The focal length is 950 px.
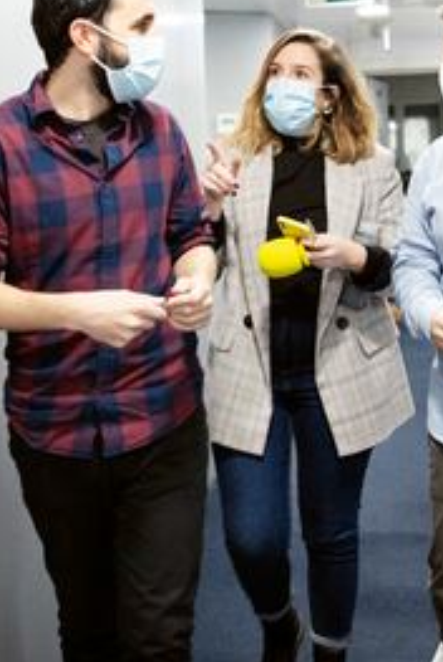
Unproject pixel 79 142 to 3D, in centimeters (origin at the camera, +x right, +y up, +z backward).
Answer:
(-28, 37, -183)

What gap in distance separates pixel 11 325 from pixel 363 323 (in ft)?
3.17

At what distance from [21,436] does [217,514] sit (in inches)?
95.4

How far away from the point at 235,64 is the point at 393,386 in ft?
21.7

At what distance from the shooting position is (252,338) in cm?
233

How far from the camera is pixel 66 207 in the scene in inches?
70.8

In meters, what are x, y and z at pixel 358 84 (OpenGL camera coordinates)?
(0.35, 0.63, -2.38)

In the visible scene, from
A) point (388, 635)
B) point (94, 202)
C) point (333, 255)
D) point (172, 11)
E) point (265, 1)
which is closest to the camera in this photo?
point (94, 202)

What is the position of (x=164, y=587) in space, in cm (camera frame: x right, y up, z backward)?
(-11, -48, -188)

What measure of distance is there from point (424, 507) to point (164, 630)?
2.60m

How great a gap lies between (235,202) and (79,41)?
0.71 m

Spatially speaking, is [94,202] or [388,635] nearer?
[94,202]

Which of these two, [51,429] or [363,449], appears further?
[363,449]

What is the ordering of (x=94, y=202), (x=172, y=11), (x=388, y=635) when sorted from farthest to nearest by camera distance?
(x=172, y=11), (x=388, y=635), (x=94, y=202)

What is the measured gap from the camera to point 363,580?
141 inches

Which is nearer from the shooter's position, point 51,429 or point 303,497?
point 51,429

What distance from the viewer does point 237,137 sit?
2469 millimetres

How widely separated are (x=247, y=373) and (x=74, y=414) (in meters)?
0.60

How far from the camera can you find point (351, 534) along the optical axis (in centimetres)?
245

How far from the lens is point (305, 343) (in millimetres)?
2349

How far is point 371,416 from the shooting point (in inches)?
91.4

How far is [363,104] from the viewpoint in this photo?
2397mm

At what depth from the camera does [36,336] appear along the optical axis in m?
1.86
